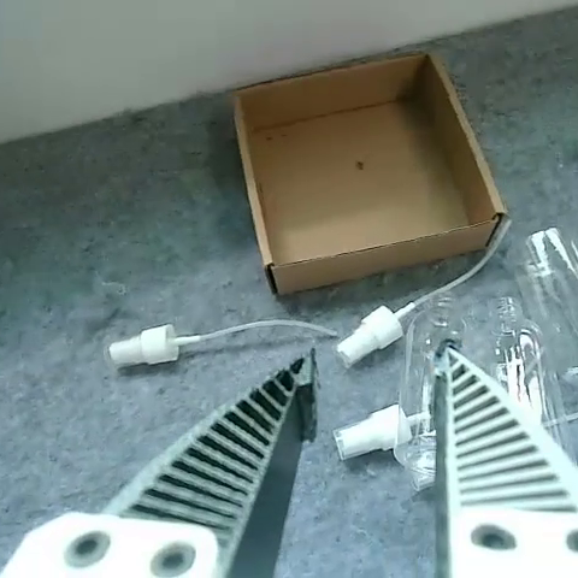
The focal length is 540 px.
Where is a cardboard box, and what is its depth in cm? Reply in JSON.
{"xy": [361, 181], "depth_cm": 41.0}
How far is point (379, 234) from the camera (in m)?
0.387
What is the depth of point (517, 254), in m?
0.371
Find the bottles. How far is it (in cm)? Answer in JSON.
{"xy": [566, 300], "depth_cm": 35.3}
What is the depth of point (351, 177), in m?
0.412
